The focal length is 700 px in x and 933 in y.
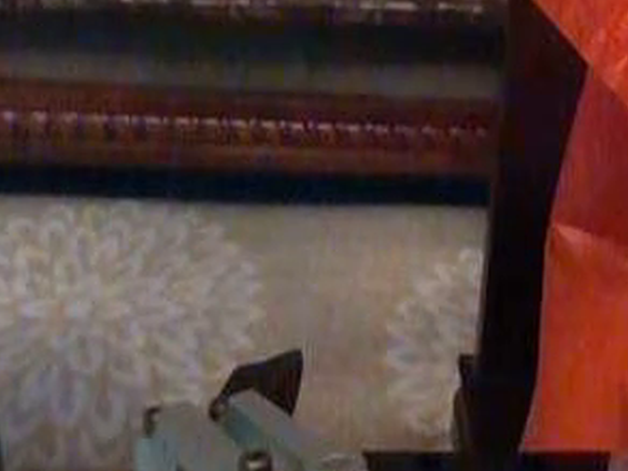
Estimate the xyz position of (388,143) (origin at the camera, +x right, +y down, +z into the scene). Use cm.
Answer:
(10.8, -10.0, 99.5)

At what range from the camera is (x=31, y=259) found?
99.2 centimetres

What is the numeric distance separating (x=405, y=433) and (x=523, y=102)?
30.8cm

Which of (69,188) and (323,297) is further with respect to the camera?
(69,188)

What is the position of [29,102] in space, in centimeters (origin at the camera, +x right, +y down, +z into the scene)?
(-37.7, -13.8, 100.2)

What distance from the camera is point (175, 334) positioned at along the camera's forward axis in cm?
88.9

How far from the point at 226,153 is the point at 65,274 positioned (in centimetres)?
23.4

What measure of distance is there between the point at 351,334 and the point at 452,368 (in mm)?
130

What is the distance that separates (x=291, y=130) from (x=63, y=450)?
0.420 metres

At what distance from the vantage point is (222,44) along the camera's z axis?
3.174ft

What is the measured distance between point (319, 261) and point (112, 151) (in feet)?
1.008

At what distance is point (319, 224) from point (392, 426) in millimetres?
338

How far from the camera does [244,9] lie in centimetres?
85.7

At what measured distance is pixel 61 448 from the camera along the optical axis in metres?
0.770

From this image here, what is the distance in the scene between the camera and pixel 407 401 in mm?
787

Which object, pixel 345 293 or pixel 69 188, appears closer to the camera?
pixel 345 293

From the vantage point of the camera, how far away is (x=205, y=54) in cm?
97.5

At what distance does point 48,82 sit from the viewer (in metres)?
1.002

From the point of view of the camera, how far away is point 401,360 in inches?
32.69

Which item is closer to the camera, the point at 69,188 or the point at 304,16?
the point at 304,16

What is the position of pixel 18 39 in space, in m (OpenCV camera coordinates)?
(-0.381, -0.196, 0.972)
